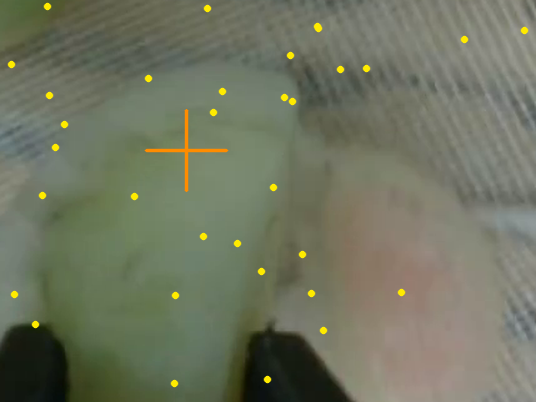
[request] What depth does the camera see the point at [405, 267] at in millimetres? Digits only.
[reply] 154
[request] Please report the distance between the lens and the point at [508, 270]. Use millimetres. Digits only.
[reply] 156
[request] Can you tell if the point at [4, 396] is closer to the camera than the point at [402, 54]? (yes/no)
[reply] Yes.
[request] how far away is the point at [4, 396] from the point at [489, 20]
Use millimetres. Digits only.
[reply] 87
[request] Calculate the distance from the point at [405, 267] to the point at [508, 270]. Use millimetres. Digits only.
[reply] 14
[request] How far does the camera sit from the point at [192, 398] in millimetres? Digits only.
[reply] 109
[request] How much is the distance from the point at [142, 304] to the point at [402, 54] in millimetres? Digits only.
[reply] 60
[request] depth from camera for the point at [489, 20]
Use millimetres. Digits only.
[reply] 154
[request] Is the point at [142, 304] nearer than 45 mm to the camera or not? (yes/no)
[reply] No.
